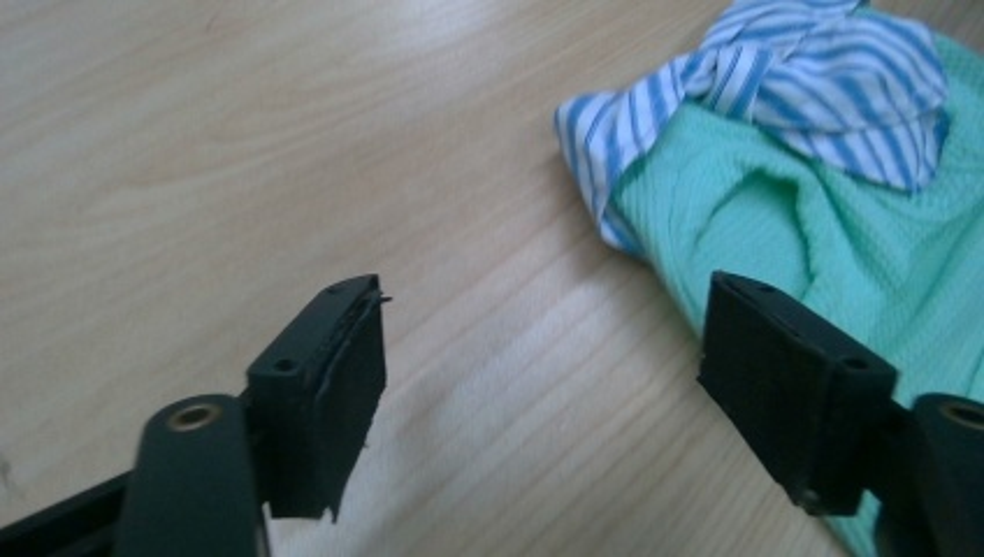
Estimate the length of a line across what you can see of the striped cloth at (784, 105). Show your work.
Actual size ≈ 12.6 cm
Edges: (566, 155), (941, 70)
Apparent size = √((941 - 566)² + (155 - 70)²) = 385 px
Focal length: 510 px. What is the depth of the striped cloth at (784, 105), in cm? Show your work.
Depth = focal length × actual size / apparent size = 510 × 12.6 / 385 = 16.7 cm
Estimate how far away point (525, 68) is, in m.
0.19
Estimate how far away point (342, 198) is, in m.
0.17
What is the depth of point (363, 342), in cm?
8.7
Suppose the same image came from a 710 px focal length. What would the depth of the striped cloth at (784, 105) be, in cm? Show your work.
Depth = focal length × actual size / apparent size = 710 × 12.6 / 385 = 23.2 cm
